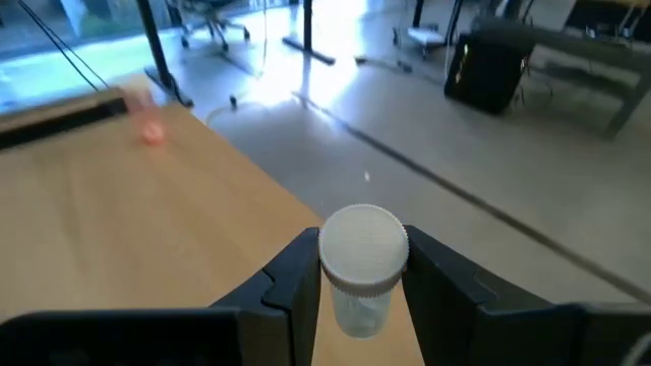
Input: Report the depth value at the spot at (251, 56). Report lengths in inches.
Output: The depth is 116.2 in.
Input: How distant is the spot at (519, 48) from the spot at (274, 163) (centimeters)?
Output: My estimate is 171.1 cm.
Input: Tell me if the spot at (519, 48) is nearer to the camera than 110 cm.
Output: no
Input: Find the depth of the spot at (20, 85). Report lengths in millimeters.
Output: Around 2372 mm.
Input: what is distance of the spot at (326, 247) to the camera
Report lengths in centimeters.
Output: About 9.0 cm from the camera.
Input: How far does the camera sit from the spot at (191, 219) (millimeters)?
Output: It's about 251 mm away.
